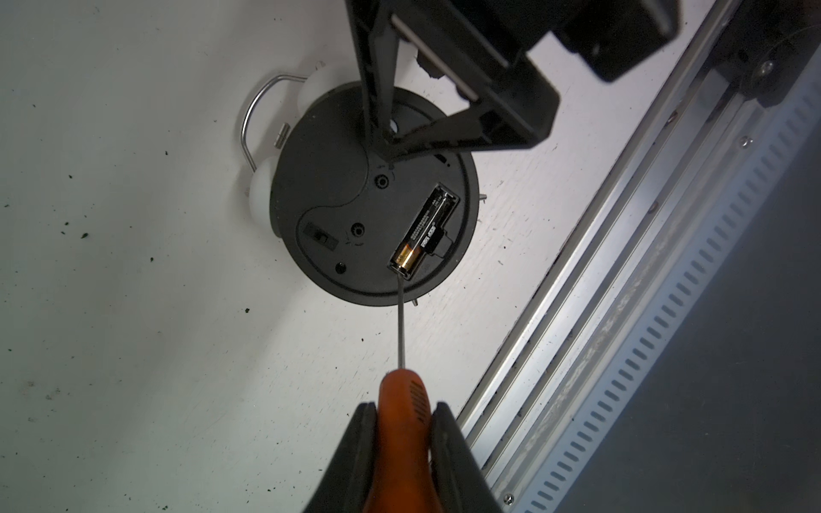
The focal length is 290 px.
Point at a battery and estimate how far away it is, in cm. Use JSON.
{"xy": [426, 232], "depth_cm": 17.2}
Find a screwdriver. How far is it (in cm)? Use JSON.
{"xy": [403, 490], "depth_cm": 6.0}
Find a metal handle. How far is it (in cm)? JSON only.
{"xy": [280, 77], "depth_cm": 19.7}
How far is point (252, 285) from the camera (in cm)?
21.7
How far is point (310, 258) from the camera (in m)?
0.17
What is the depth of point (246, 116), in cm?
19.9
